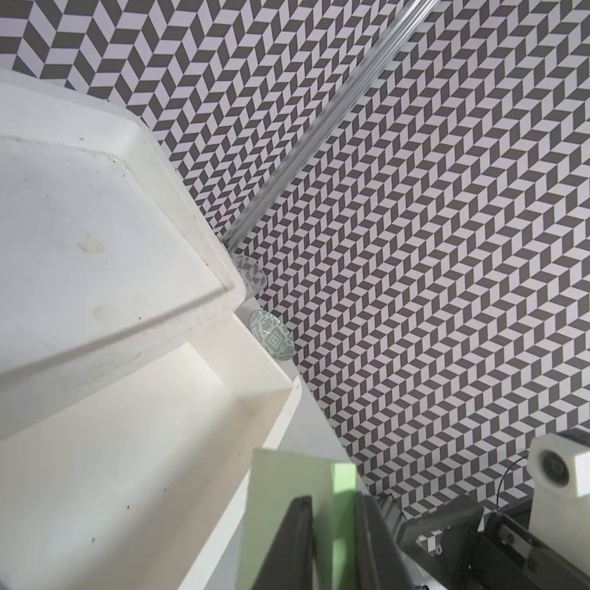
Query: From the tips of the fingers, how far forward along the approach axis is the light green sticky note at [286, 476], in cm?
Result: 0.9 cm
